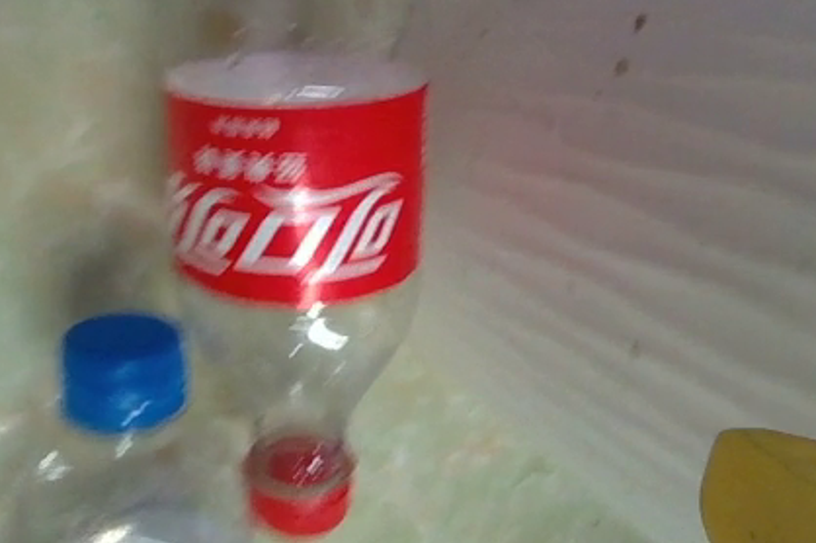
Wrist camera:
[request] How far does the arm still need to advance before the fingertips are even with the red-label bottle near (x=297, y=200)?
A) 6.7 cm
B) 12.8 cm
[reply] A
[request] State the lateral offset of the red-label bottle near (x=297, y=200) with respect to the gripper tips.
[reply] 0.5 cm to the left
[request] Does the ray from the fingers go within 3 cm of the blue-cap bottle near (x=123, y=372)?
A) Yes
B) No
[reply] B
[request] Advance the TCP 4 cm along its approach direction: would it remain short of the blue-cap bottle near (x=123, y=372)?
A) No
B) Yes
[reply] B
